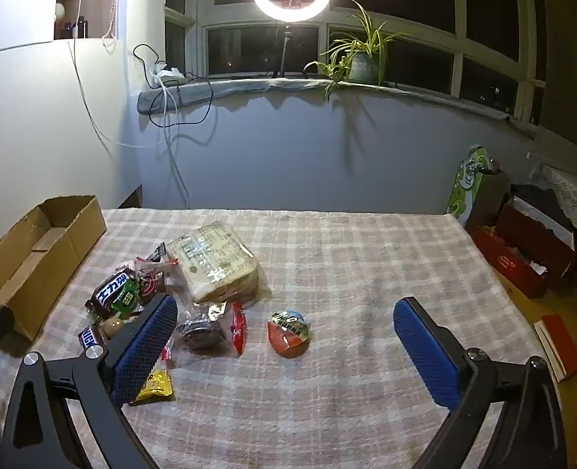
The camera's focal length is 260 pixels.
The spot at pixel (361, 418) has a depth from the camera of 6.6 inches.
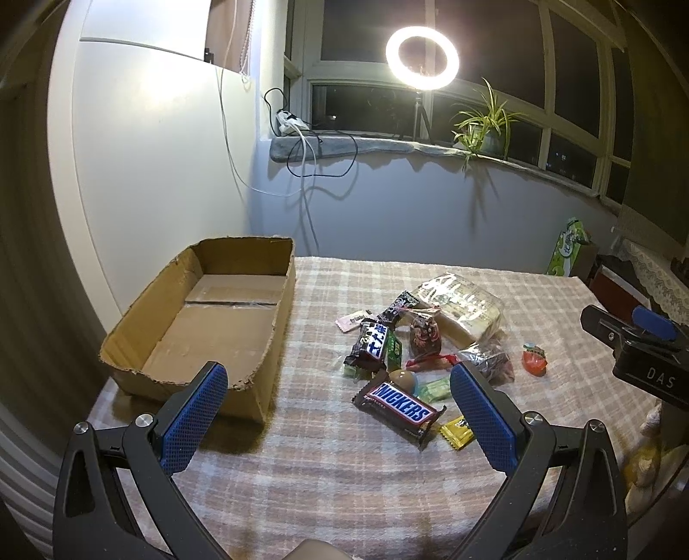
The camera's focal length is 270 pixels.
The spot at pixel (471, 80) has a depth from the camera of 40.8 inches.
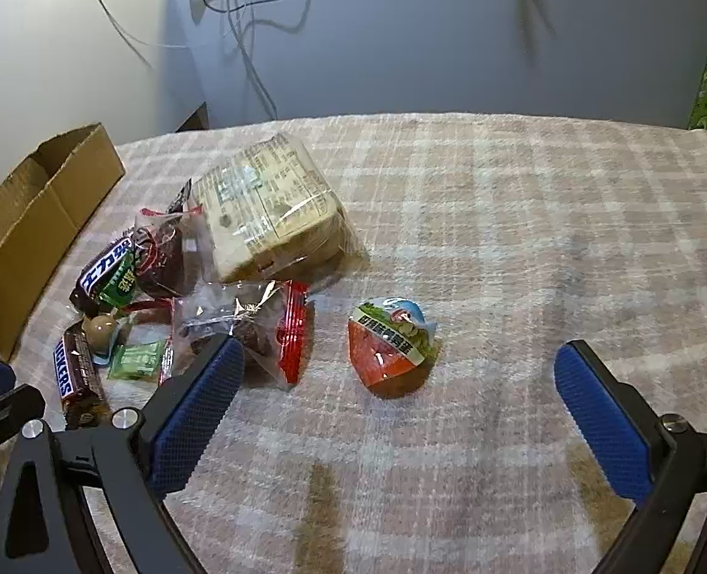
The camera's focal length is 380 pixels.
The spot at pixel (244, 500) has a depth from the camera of 5.6 inches.
